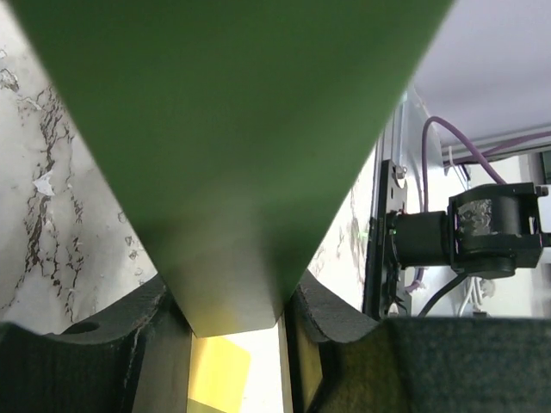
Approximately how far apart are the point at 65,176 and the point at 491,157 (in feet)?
2.408

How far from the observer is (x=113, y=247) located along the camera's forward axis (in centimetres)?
17.0

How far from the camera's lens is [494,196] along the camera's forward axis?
14.19 inches

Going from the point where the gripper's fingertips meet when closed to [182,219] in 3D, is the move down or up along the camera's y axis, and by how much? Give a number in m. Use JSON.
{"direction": "up", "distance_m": 0.019}

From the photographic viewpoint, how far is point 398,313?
436mm

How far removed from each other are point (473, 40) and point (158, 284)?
1.977ft

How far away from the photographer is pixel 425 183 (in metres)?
0.593

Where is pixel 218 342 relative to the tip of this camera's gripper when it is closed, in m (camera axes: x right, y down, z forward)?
(-0.015, 0.047, 0.034)

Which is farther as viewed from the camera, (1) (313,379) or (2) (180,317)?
(2) (180,317)

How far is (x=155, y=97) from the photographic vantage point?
0.122 feet

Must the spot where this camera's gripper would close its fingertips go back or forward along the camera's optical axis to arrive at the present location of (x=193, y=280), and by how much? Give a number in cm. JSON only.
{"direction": "back", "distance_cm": 6.7}

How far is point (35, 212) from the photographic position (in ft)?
0.475

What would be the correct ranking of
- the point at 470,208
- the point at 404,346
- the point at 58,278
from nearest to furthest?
the point at 404,346 < the point at 58,278 < the point at 470,208

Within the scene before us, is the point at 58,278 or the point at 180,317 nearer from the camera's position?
the point at 180,317

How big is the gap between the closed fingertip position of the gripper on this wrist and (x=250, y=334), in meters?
0.109

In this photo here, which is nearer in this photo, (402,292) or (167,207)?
(167,207)

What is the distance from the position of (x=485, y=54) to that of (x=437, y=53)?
0.219 feet

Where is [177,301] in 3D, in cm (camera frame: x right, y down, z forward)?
(-2.4, 2.4, 9.1)

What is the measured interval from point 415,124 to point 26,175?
0.580 metres

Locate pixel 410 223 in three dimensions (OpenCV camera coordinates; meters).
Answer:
(0.150, 0.019, 0.421)

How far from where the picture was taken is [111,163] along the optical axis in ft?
0.147

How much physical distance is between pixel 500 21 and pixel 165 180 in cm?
61.2

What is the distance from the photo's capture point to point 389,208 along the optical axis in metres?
0.451

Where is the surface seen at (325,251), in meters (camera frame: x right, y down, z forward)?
(0.043, 0.040, 0.331)

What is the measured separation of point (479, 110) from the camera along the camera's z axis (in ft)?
2.160

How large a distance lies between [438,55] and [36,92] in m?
0.581

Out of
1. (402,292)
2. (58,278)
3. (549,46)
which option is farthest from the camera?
(549,46)
